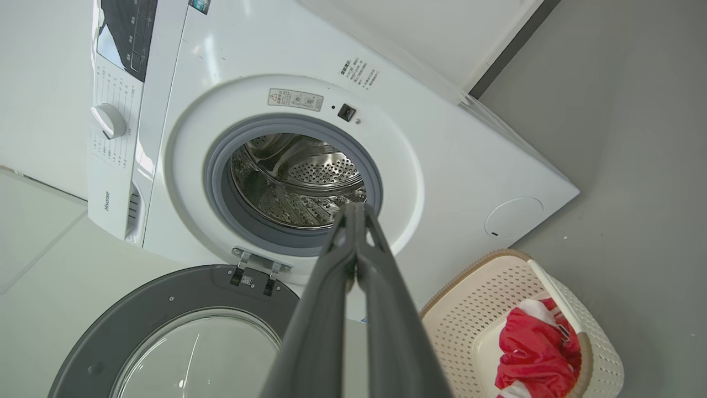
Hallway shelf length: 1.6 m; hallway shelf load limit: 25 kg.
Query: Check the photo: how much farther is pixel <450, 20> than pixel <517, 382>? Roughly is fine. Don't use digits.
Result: Forty-three centimetres
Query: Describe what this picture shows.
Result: A gripper is in front of a white front-loading washing machine with its door open, beside a cream basket holding red and white clothing.
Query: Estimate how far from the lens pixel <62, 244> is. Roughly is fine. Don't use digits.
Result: One hundred four centimetres
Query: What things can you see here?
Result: Washing machine, laundry basket, clothing, gripper
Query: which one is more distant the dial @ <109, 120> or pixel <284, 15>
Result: The dial @ <109, 120>
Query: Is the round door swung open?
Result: Yes, the round door is open.
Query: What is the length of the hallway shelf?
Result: 1.6 m
